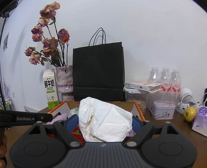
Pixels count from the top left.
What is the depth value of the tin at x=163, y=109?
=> The tin at x=163, y=109 sits about 14 inches away.
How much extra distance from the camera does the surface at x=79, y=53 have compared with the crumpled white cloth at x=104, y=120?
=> Something like 12 inches.
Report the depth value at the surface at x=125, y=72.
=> Estimated at 19 inches.
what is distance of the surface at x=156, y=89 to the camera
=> 14 inches from the camera.
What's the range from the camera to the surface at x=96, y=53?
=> Around 16 inches.
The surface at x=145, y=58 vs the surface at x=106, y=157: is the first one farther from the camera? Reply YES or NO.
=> YES.
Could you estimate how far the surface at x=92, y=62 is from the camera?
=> Roughly 17 inches.
